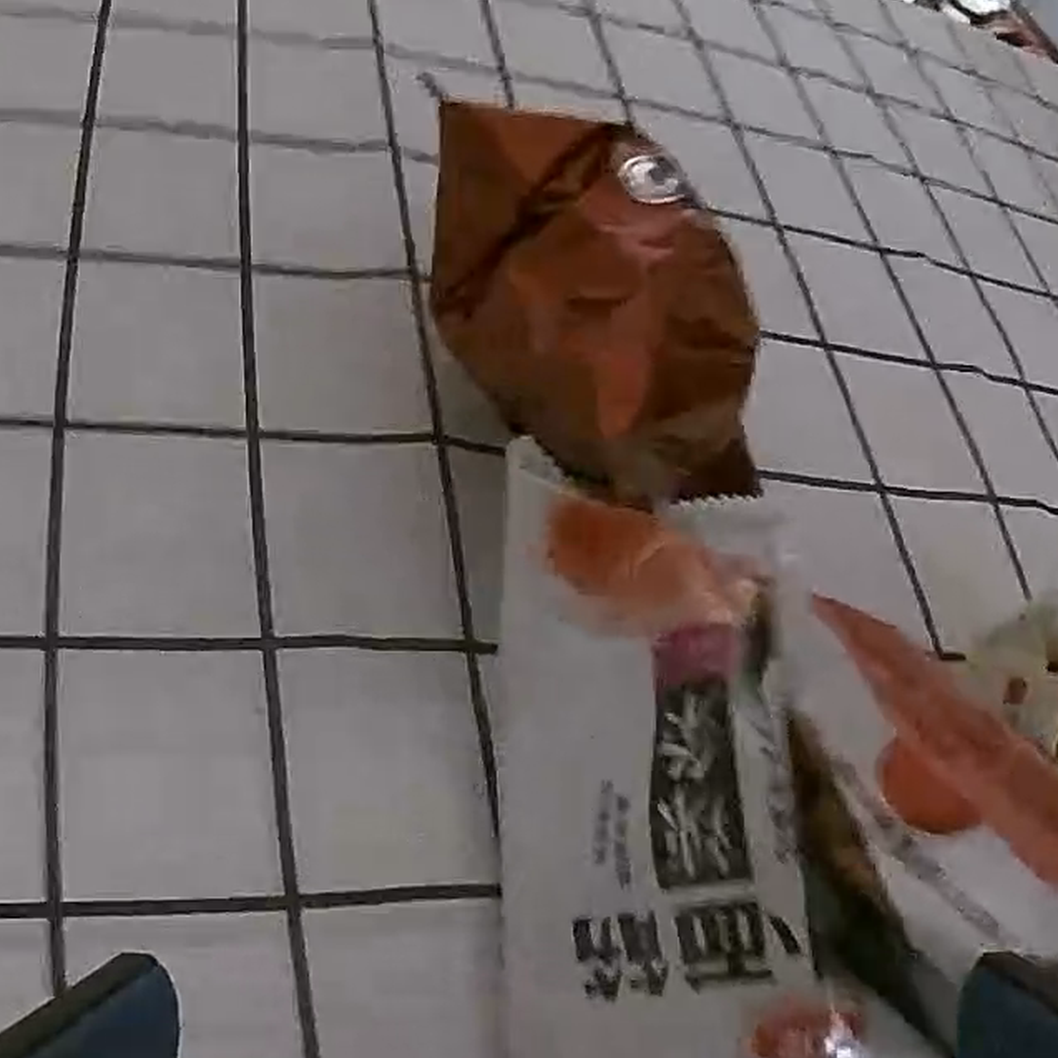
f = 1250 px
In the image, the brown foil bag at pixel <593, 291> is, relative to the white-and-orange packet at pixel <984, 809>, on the left.
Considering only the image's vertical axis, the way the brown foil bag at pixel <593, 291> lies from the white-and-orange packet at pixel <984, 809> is up.
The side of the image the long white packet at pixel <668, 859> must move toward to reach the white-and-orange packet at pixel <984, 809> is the right.
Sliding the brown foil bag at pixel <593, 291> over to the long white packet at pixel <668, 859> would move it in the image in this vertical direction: down.
